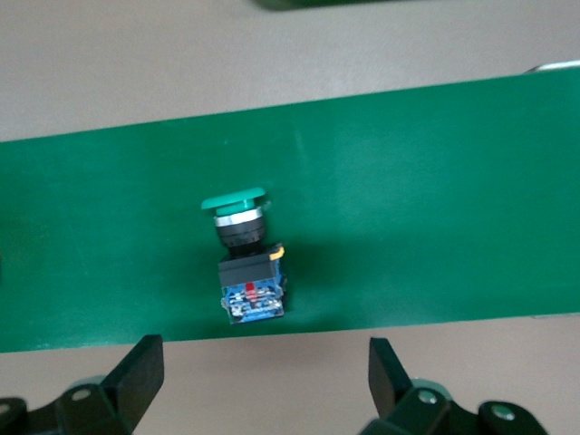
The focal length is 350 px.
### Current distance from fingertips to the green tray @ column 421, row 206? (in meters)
0.124

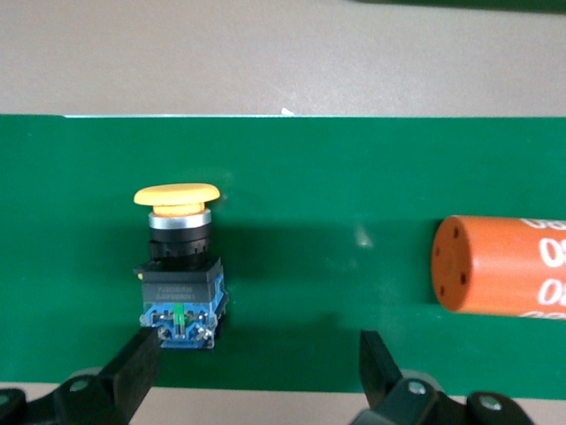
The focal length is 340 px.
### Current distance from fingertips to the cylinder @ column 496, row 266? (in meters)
0.107

